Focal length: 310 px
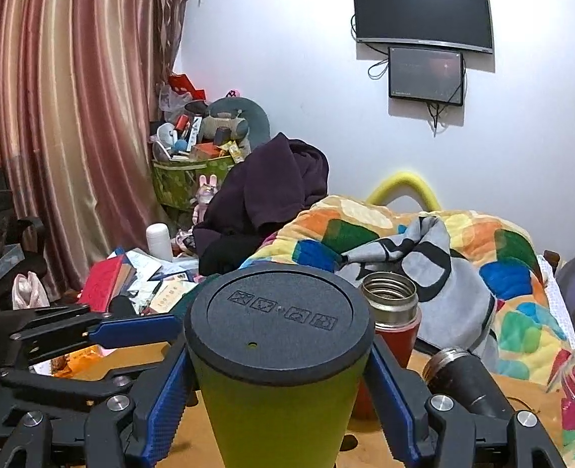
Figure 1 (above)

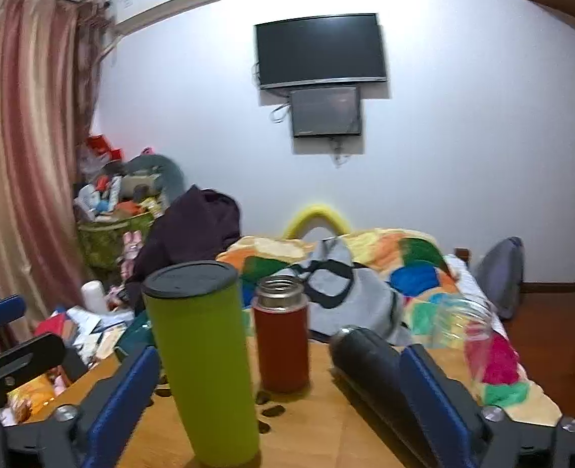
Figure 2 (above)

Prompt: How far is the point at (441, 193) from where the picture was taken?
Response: 1.695 m

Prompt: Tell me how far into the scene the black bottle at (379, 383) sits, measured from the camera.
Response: 0.263 m

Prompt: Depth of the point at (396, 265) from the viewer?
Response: 0.926 m

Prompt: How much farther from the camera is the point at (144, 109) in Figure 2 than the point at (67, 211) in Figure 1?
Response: 0.543 m

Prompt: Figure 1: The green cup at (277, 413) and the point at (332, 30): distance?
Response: 1.933 m

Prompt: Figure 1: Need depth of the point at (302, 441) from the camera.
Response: 0.091 m

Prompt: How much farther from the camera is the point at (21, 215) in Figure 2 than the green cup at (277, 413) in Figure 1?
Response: 1.226 m

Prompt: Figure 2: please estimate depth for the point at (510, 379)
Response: 0.427 m

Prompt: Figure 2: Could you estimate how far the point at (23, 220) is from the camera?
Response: 1.321 m

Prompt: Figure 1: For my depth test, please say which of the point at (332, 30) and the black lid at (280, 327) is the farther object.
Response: the point at (332, 30)

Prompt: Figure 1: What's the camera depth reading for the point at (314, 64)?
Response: 1.669 m

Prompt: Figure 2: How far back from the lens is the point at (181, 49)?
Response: 1.791 m

